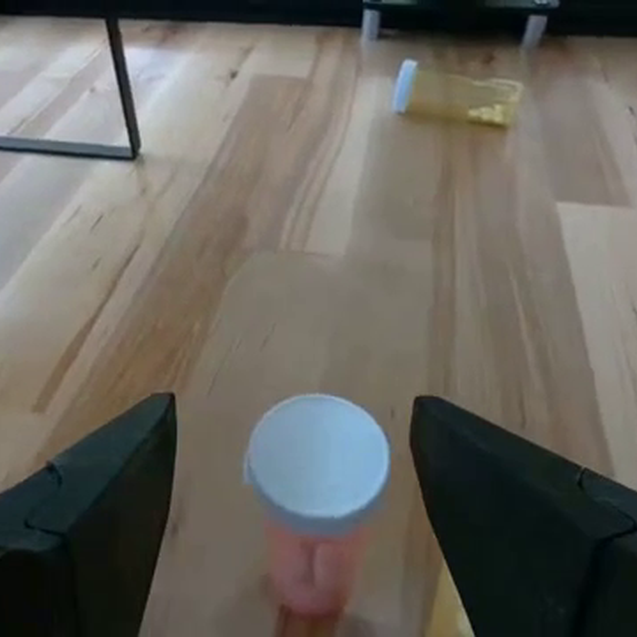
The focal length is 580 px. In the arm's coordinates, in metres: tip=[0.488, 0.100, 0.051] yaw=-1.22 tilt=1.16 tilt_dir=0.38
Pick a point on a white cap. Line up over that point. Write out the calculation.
White cap: at (317, 453)
Going straight down, the gripper lands at: (306, 423)
Error right in the picture ≈ 0.002 m
Error up in the picture ≈ -0.007 m
Picture right, in the arm's axes = (cos(yaw), sin(yaw)) = (cos(-1.22), sin(-1.22)) = (0.344, -0.939)
Picture up, in the arm's axes = (-sin(yaw), cos(yaw)) = (0.939, 0.344)
Move = error right × picture right + error up × picture up = 0.002 × (0.344, -0.939) + (-0.007) × (0.939, 0.344) = (-0.006, -0.004) m
Target = tip + move = (0.488, 0.100) + (-0.006, -0.004) = (0.482, 0.096) m
Length of the move = √((-0.006)² + (-0.004)²) = 0.007 m
Lined up before the move (within 0.02 m)? 0.007 < 0.02, so yes
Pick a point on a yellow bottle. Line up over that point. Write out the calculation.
Yellow bottle: at (436, 94)
Going straight down, the gripper lands at: (306, 423)
Error right in the picture ≈ 0.086 m
Error up in the picture ≈ 0.246 m
Picture right, in the arm's axes = (cos(yaw), sin(yaw)) = (cos(-1.22), sin(-1.22)) = (0.344, -0.939)
Picture up, in the arm's axes = (-sin(yaw), cos(yaw)) = (0.939, 0.344)
Move = error right × picture right + error up × picture up = 0.086 × (0.344, -0.939) + 0.246 × (0.939, 0.344) = (0.261, 0.004) m
Target = tip + move = (0.488, 0.100) + (0.261, 0.004) = (0.749, 0.104) m
Length of the move = √(0.261² + 0.004²) = 0.261 m
Lined up before the move (within 0.02 m)? 0.261 ≥ 0.02, so no
